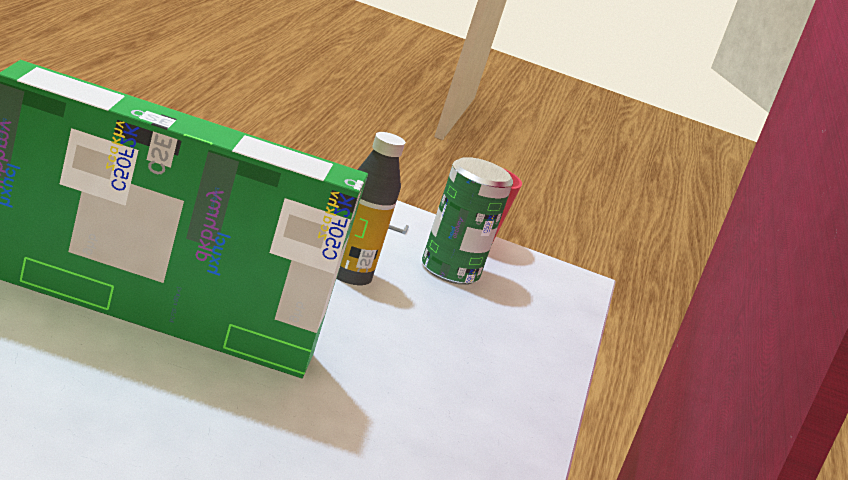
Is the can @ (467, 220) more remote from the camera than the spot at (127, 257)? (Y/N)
Y
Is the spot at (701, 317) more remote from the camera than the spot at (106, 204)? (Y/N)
Y
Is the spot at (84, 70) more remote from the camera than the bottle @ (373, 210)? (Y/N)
Y
